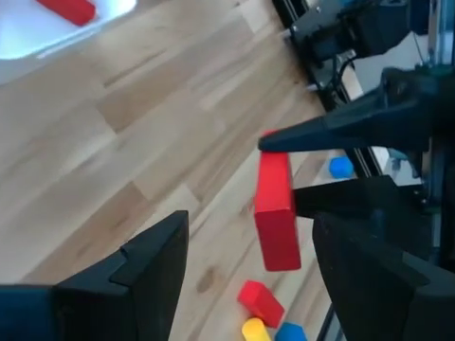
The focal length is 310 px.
### On the screen, to get to the red bar block at pixel (x=257, y=298), which vertical direction does the white bin at pixel (x=29, y=36) need to take?
[A] down
[B] up
A

### I need the white bin at pixel (x=29, y=36) at the red bar block at pixel (x=257, y=298). Do I move it left or right in the picture?
[A] left
[B] right
B

